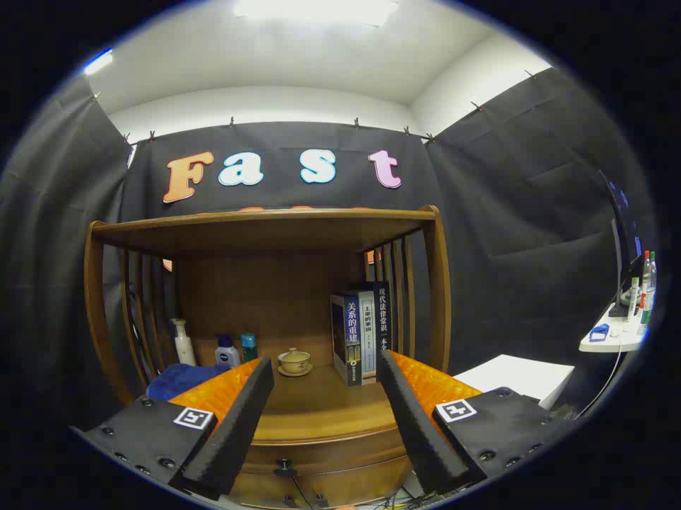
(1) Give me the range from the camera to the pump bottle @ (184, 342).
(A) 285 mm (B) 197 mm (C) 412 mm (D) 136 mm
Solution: (C) 412 mm
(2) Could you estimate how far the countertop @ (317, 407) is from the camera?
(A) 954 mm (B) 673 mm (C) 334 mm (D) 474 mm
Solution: (C) 334 mm
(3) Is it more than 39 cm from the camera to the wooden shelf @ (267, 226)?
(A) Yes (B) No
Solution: (B) No
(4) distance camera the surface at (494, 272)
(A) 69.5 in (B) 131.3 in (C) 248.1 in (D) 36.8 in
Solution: (D) 36.8 in
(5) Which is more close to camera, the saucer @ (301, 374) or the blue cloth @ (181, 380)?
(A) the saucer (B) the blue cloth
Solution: (B) the blue cloth
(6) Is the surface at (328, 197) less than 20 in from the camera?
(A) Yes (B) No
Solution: (B) No
